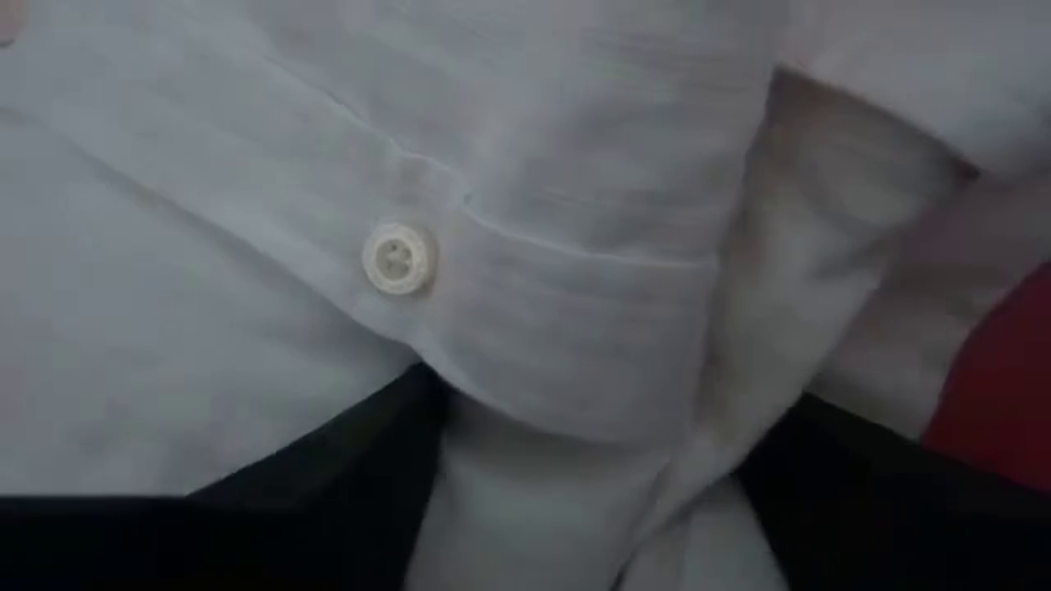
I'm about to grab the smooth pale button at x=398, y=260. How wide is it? Around 13 mm
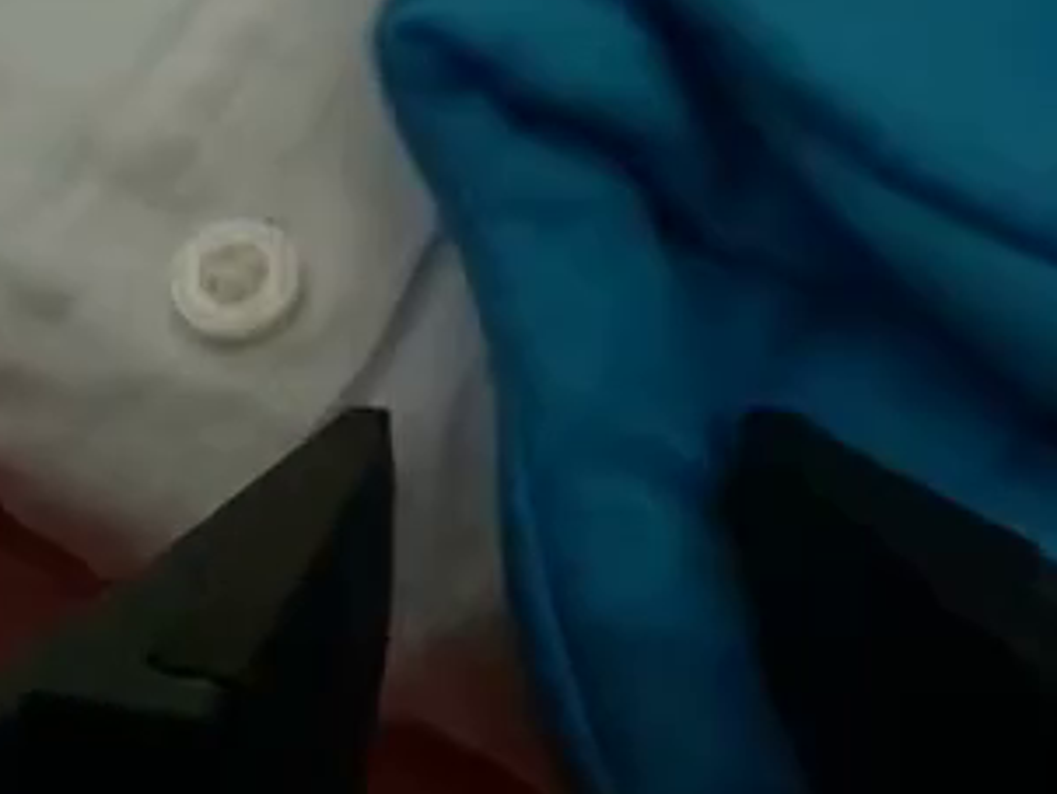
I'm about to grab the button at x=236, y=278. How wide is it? Around 13 mm
